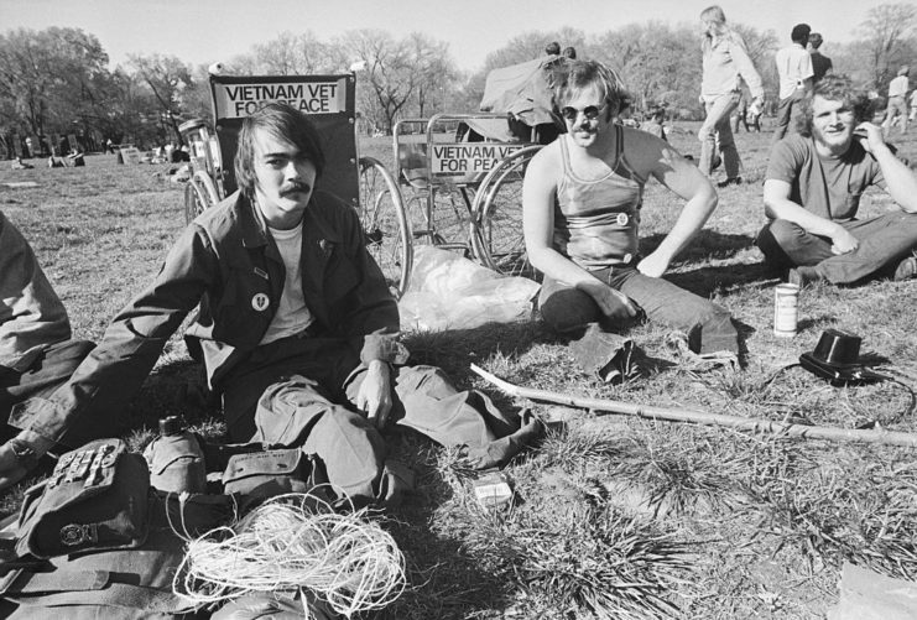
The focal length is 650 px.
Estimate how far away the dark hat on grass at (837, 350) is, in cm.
262.1
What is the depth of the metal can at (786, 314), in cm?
313.1
